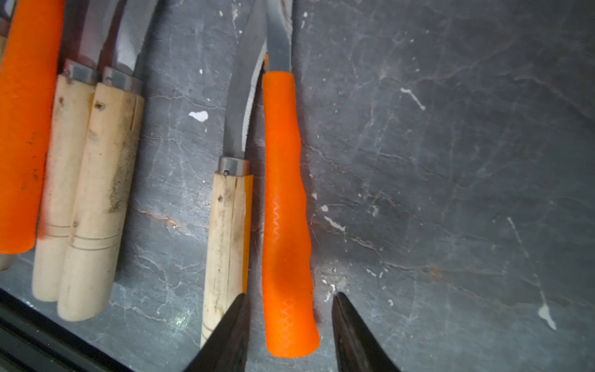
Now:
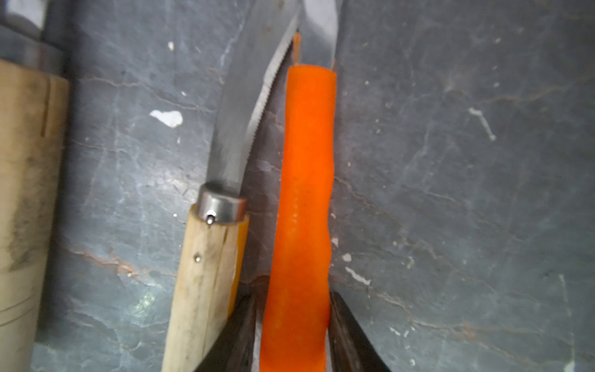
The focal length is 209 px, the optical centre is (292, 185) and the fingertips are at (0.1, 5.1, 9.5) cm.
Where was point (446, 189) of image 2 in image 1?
[394, 149]
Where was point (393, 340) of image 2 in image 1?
[371, 281]
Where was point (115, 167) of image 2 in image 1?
[167, 150]
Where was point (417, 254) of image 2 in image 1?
[379, 203]
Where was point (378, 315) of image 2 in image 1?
[355, 257]
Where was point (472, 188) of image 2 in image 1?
[414, 147]
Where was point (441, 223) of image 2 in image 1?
[394, 177]
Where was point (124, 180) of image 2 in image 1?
[172, 159]
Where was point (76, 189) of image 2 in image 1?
[144, 167]
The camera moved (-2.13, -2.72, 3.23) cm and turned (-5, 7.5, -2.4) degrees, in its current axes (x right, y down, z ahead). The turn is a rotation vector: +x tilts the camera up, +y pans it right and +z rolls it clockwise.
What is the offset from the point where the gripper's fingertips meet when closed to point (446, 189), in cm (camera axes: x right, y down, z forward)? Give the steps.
Match in image 1: (394, 149)
Lens distortion: small
With the camera's turn undone = (394, 149) rotated by (5, -7.5, 2.4) degrees = (365, 136)
Parallax in x = 365 − 446 = -81 px
Pixels from centre = 365 − 292 = 73 px
Depth = (focal length × move right − pixels from centre × move ahead) ÷ parallax = (209 × (-2.13) − 73 × 3.23) ÷ (-81) = (-445.17 − 235.79) ÷ (-81) = -680.96 ÷ (-81) = 8.4 cm
Right of the camera = (x − centre x) × depth ÷ focal length = (446 − 292) × 8.4 ÷ 209 = 6.2 cm
Down from the camera = (y − centre y) × depth ÷ focal length = (189 − 185) × 8.4 ÷ 209 = 0.2 cm
From the fingertips = (right, down, depth) − fingertips = (6.2, 0.2, 8.4) − (0.1, 5.1, 9.5) = (6.1, -4.9, -1.1) cm
Between the fingers? no
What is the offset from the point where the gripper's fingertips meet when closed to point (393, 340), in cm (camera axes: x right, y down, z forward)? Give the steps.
Match in image 1: (371, 281)
Lens distortion: small
With the camera's turn undone = (371, 281) rotated by (5, -7.5, 2.4) degrees = (336, 259)
Parallax in y = 259 − 340 = -81 px
Pixels from centre = 259 − 185 = 74 px
Depth = (focal length × move down − pixels from centre × move ahead) ÷ parallax = (209 × (-2.72) − 74 × 3.23) ÷ (-81) = (-568.48 − 239.02) ÷ (-81) = -807.5 ÷ (-81) = 10.0 cm
Right of the camera ≈ 4.9 cm
Down from the camera ≈ 6.9 cm
From the fingertips = (right, down, depth) − fingertips = (4.9, 6.9, 10.0) − (0.1, 5.1, 9.5) = (4.8, 1.8, 0.5) cm
Between the fingers? no
